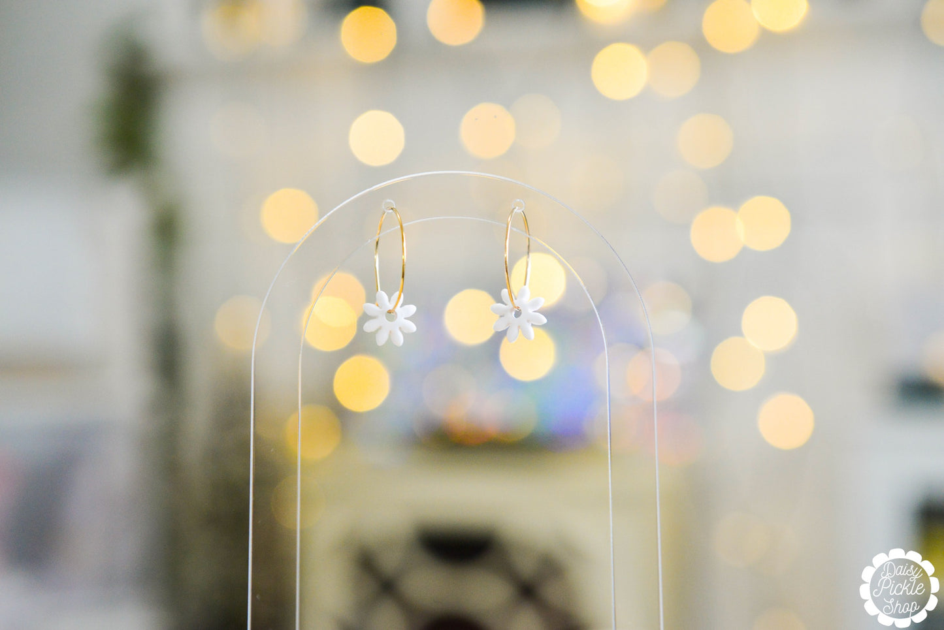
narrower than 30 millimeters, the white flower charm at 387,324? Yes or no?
yes
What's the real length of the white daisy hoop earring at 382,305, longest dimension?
32 millimeters
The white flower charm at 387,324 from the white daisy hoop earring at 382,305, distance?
4 millimeters
